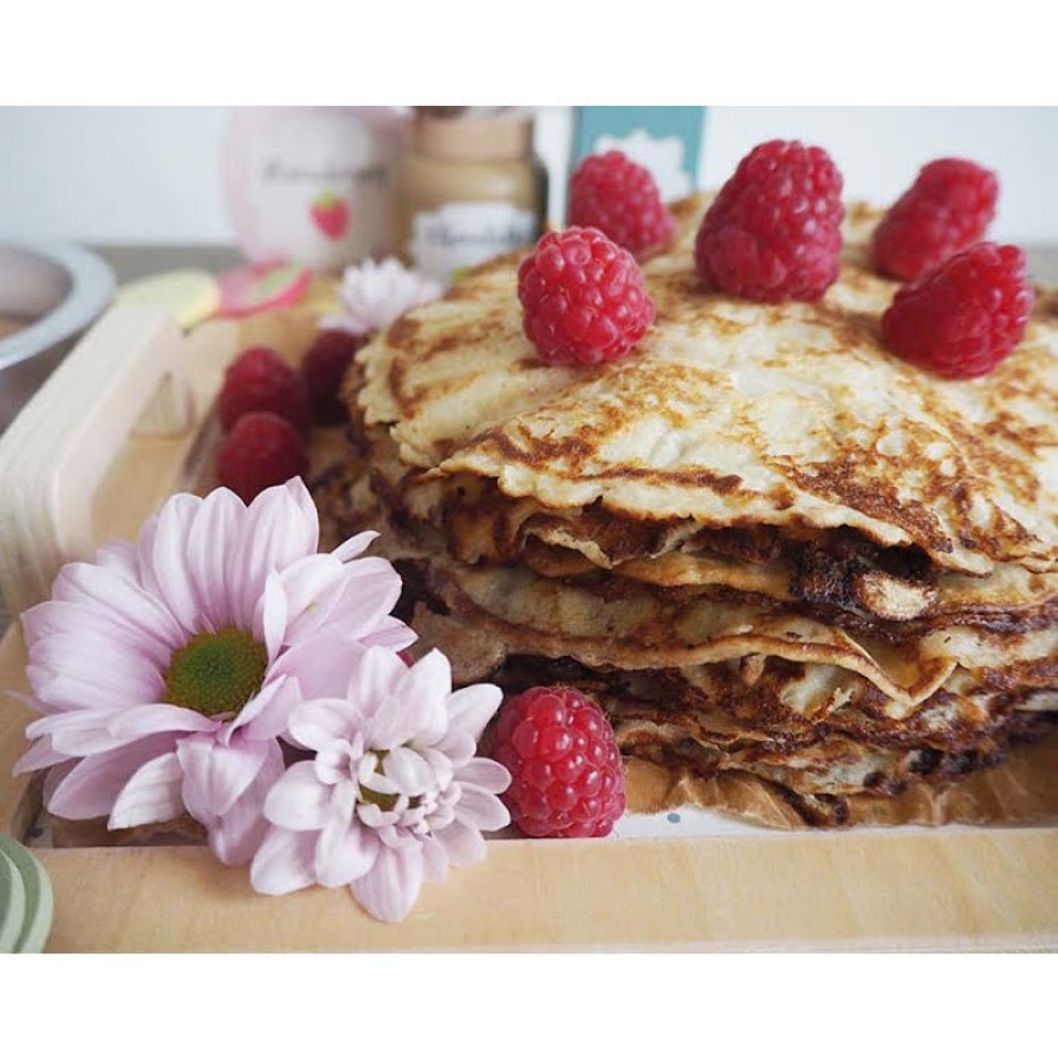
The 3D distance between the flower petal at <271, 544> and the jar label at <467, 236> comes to 140 mm.
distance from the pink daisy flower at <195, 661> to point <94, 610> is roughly 15 mm
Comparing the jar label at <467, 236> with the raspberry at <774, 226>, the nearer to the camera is the raspberry.
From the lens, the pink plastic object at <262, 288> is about 356 mm away.
